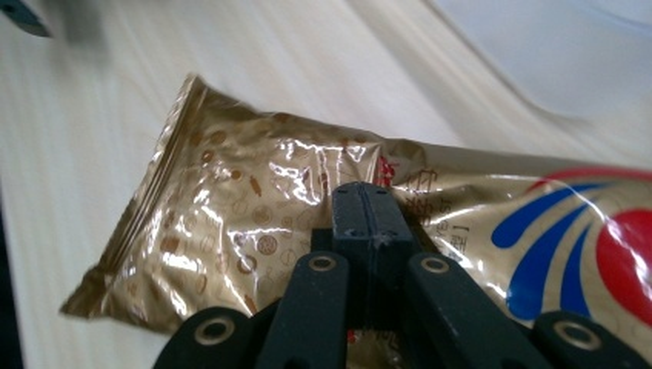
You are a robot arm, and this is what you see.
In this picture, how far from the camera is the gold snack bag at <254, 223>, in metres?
0.097 metres.

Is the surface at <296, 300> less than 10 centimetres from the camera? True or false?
True.

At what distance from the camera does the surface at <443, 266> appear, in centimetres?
7.0 centimetres.

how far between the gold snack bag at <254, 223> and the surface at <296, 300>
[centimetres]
4.0 centimetres.

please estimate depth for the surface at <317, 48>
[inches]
6.4 inches.

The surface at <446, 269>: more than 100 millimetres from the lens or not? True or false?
False.

